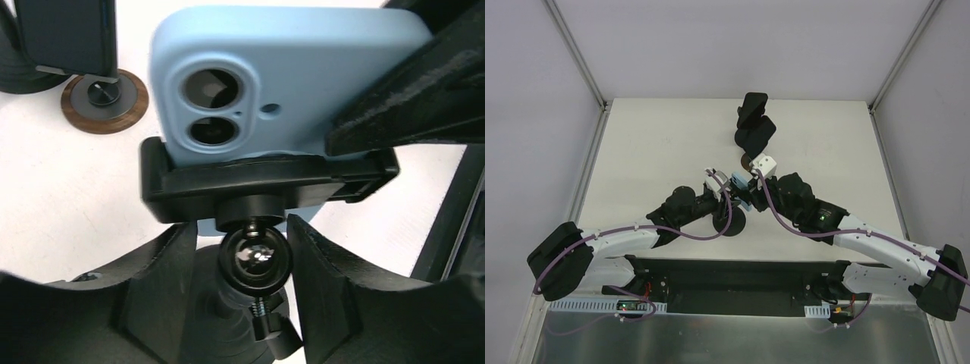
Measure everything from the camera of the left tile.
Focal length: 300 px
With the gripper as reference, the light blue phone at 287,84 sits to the right.
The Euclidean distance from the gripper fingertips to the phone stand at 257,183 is 6 centimeters.
